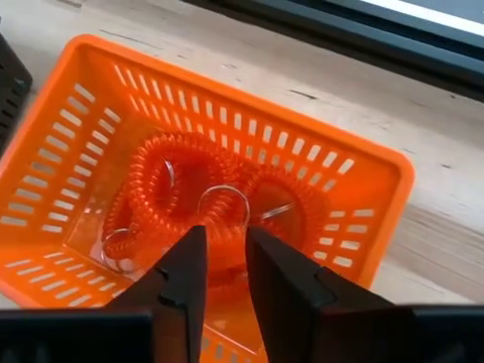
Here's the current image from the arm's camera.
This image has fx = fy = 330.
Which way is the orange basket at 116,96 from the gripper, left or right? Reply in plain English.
Left.
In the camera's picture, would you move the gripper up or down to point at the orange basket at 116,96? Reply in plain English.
Shift up, then it points at the orange basket at 116,96.
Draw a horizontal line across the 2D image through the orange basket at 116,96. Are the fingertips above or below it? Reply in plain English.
In the 2D image, the fingertips are below the orange basket at 116,96.
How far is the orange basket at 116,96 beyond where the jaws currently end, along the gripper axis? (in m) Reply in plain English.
Around 0.088 m to go.
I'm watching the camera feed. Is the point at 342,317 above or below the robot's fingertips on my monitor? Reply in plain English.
The point at 342,317 appears below the robot's fingertips in the image.
